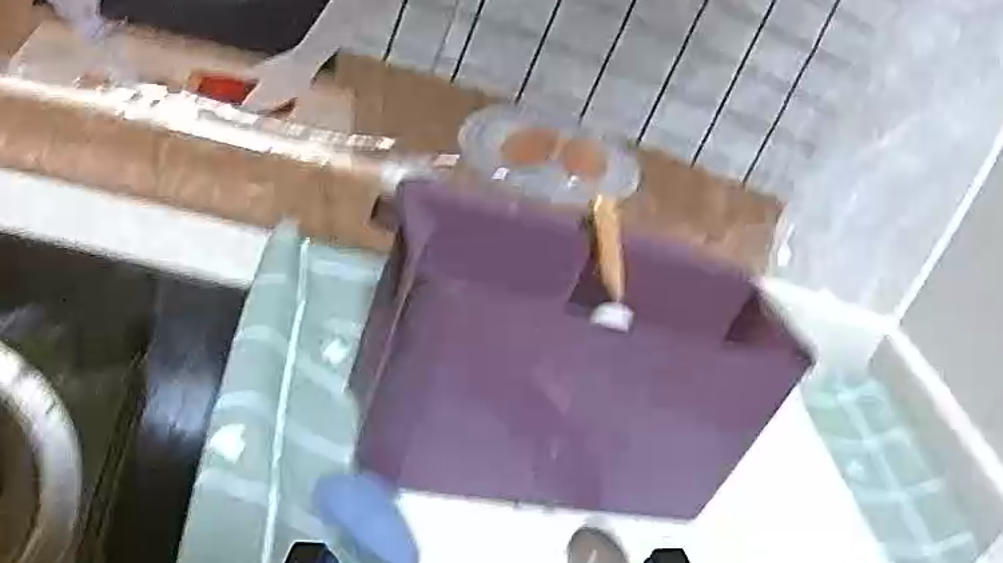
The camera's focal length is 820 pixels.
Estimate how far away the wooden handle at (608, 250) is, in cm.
37.9
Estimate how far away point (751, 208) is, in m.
0.526
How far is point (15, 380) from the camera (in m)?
0.300
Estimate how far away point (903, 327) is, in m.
0.587
